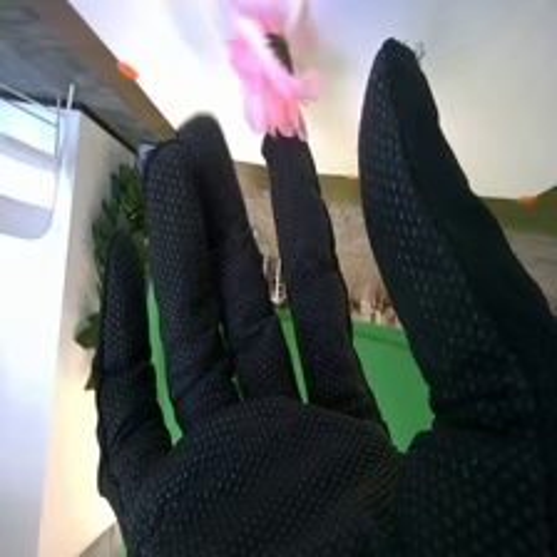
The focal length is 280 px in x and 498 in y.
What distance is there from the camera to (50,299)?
2391 mm

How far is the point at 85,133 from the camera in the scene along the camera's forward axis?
99.24 inches

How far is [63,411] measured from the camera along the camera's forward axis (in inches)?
95.77

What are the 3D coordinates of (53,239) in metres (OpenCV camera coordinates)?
(-1.971, -0.178, 2.412)

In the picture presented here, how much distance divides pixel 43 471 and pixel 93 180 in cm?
146.4

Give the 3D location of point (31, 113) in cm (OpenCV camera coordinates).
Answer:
(-214.8, -79.1, 239.8)

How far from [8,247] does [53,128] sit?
68.0cm

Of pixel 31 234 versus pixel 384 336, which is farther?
pixel 31 234

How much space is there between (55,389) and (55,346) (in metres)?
0.20

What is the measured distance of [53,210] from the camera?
2428 mm

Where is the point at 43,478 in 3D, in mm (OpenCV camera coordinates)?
(-1973, 945, 2317)

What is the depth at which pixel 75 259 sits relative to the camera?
248.4 centimetres

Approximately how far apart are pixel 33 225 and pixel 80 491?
4.628 feet

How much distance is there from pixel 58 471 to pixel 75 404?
33.0 cm

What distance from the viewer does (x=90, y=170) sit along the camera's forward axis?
2.58 m

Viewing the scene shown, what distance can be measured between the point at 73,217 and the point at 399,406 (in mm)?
2788

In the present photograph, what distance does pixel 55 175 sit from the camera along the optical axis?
240.9 centimetres

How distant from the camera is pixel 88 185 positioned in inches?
101.05

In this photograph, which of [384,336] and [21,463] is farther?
[21,463]

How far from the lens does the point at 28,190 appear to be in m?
2.31

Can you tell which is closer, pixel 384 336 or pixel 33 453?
pixel 384 336
